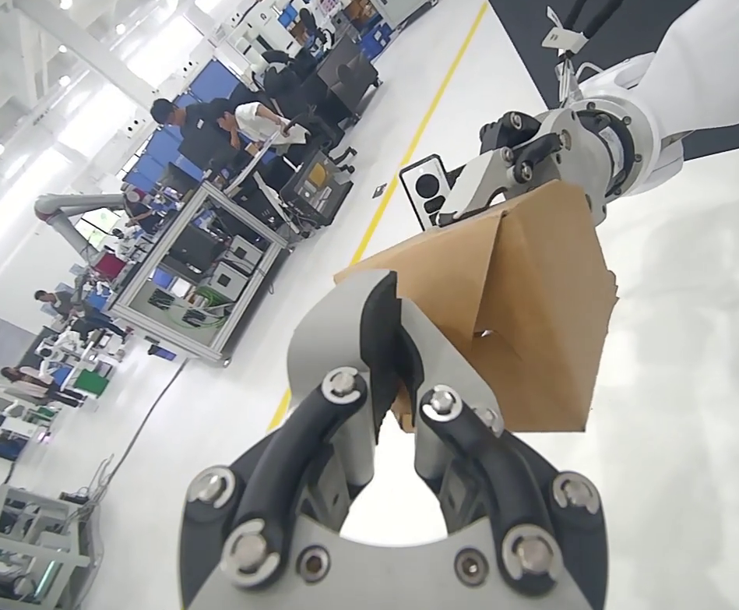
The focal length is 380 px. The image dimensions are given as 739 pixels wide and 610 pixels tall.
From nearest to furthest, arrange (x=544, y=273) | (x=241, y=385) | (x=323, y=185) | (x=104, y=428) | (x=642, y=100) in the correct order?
(x=544, y=273)
(x=642, y=100)
(x=241, y=385)
(x=323, y=185)
(x=104, y=428)

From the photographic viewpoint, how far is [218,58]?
6.739 metres

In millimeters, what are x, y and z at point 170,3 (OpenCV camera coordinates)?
(-3547, -5348, 6437)

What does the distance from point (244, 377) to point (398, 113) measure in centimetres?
266.5

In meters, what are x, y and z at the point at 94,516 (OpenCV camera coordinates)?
(-2.575, 1.970, 3.447)

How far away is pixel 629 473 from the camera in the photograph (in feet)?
1.073

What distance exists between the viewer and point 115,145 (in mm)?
6619

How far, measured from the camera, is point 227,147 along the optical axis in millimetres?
2913

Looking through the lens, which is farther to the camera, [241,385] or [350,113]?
[350,113]

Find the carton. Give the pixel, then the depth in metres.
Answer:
(529,295), 0.135 metres

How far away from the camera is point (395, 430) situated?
566 millimetres

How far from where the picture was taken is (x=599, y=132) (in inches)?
8.63

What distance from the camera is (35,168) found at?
646.9cm

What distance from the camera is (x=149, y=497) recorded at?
277.2 cm

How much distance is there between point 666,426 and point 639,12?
0.888 metres

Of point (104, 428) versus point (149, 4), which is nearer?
point (104, 428)

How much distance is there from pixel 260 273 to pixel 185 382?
1.300 meters

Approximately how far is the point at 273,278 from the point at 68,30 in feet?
18.803
